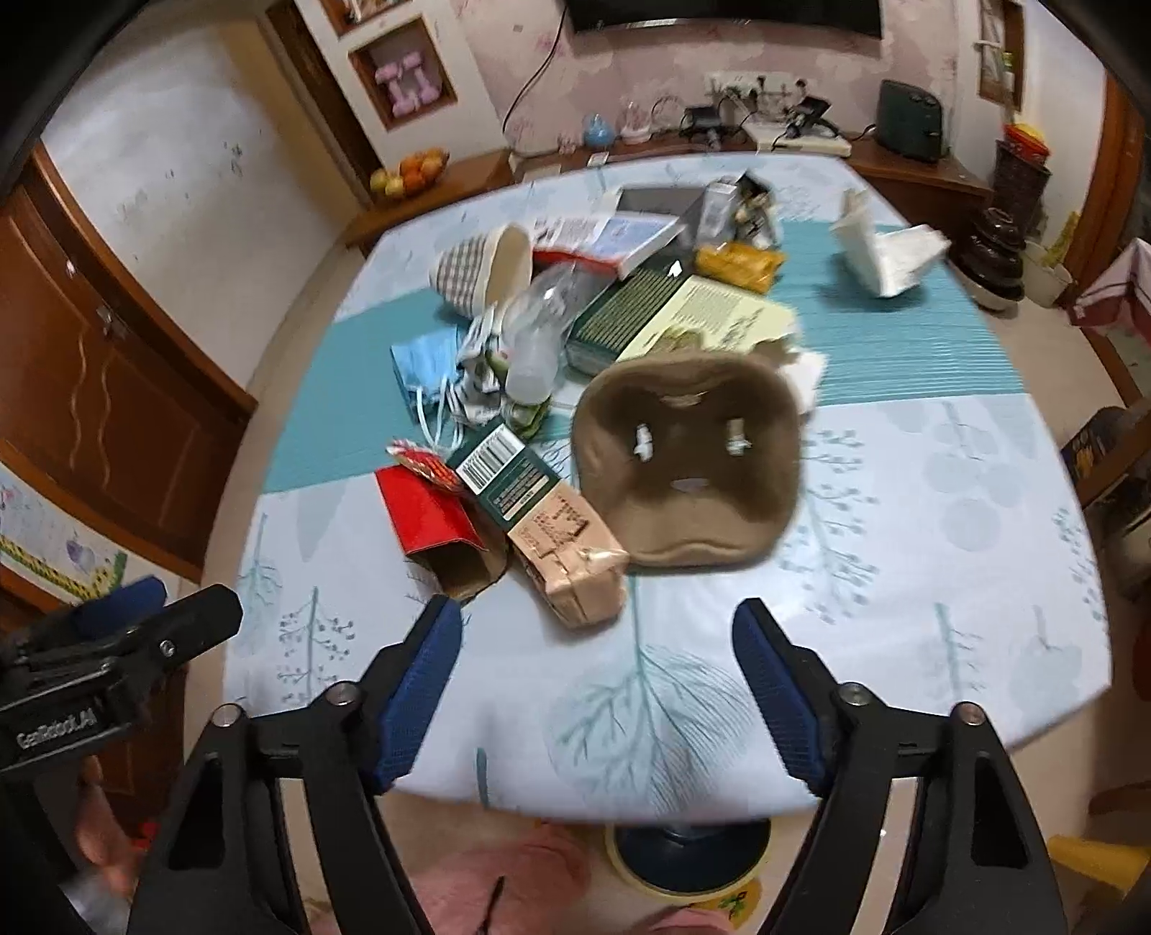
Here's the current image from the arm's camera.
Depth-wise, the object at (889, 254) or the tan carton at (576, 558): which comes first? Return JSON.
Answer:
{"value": "tan carton"}
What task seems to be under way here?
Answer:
Sorting or clearing waste from a table
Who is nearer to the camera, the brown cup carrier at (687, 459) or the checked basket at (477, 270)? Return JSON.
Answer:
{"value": "brown cup carrier"}
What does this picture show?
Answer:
It shows a gripper's view of a room where a table is littered with used packaging and other discarded-looking items.
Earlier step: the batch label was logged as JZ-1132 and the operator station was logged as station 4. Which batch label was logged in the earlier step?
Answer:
JZ-1132
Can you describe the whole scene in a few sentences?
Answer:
A table with a white and teal tree-patterned cover holds a jumble of empty boxes, wrappers, a blue face mask, a clear plastic bottle and a brown molded tray. Black gripper jaws with blue pads reach in from the bottom of the view, and another gripper is at the left. Behind the table are a wooden door, a bowl of fruit, and a ledge with cables and small devices under a wall-mounted screen.
